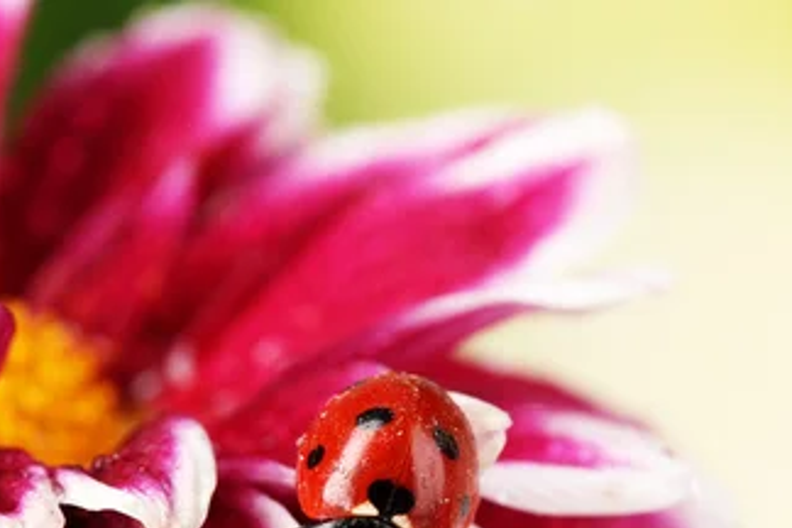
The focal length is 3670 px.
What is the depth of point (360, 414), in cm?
10.1
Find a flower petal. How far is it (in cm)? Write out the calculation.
Pixel: (419, 250)
Endpoints: (174, 392), (624, 143)
Size in pixels = √((624 - 174)² + (392 - 143)²) = 514 px
Physical size ≈ 1.7 cm
Depth = focal length × physical size / size in pixels = 3670 × 1.7 / 514 = 12.1 cm
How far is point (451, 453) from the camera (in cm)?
10.0
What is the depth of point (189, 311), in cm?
12.6
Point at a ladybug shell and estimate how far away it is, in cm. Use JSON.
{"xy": [392, 460], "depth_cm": 10.1}
